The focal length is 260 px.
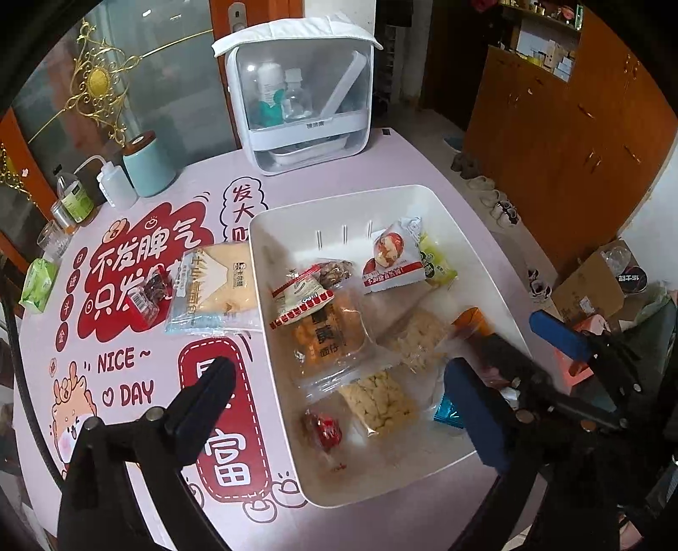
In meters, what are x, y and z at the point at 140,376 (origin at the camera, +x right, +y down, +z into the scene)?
(-0.277, 0.125, 0.274)

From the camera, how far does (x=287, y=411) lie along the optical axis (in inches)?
7.85

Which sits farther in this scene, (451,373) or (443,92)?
(443,92)

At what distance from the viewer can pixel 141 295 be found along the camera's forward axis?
33.7 centimetres

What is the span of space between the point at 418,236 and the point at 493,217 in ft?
5.034

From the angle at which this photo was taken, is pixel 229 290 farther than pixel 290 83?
No

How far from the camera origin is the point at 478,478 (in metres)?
0.215

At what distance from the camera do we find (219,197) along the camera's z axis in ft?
1.481

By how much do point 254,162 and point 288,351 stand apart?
0.364 metres

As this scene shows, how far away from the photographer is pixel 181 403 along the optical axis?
0.073 m

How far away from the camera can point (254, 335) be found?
1.029 ft

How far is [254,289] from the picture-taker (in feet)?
1.062

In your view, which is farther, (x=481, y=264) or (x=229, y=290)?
(x=229, y=290)

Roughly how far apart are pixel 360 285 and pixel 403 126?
94.64 inches

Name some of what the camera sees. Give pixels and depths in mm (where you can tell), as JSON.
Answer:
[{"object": "small dark-red packet", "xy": [322, 427], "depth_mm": 240}, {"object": "pale cracker packet", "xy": [220, 283], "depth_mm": 318}, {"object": "squeeze bottle", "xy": [115, 187]}, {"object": "clear white storage box", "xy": [301, 97]}, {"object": "teal canister", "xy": [148, 165], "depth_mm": 411}, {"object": "green tissue pack", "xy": [37, 283]}]

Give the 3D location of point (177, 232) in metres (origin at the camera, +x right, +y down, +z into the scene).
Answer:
(-0.291, -0.100, 0.406)

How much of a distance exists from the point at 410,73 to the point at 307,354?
3.277m

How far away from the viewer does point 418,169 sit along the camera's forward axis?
0.498 meters
